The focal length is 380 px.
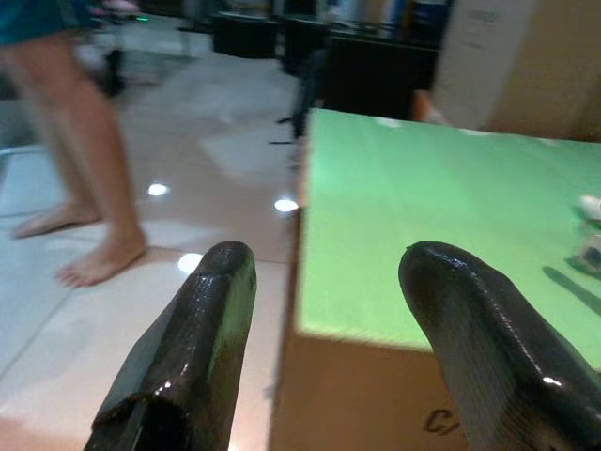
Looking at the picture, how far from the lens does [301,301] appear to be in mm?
266

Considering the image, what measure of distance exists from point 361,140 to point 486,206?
0.20m

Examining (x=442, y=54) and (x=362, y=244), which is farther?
(x=442, y=54)

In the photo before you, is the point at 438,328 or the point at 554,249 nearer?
the point at 438,328

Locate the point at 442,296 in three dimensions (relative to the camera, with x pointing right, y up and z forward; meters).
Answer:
(0.030, -0.016, 0.083)

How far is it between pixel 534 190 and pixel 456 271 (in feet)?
1.50

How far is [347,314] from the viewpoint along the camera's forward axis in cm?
25.9

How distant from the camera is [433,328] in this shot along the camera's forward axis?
0.09m

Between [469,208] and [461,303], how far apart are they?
35.9 centimetres

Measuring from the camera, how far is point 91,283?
0.92m

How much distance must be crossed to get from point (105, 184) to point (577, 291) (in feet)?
2.99

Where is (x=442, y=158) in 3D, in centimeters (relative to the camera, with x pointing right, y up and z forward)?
(18.8, 8.9, 51.6)

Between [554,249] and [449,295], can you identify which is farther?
[554,249]

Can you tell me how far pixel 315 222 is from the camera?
352mm

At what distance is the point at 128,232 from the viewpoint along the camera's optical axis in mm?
950

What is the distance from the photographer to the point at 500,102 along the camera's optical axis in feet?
2.20

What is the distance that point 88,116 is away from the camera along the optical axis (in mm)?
864

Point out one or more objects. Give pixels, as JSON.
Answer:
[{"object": "cardboard box", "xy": [375, 403]}]
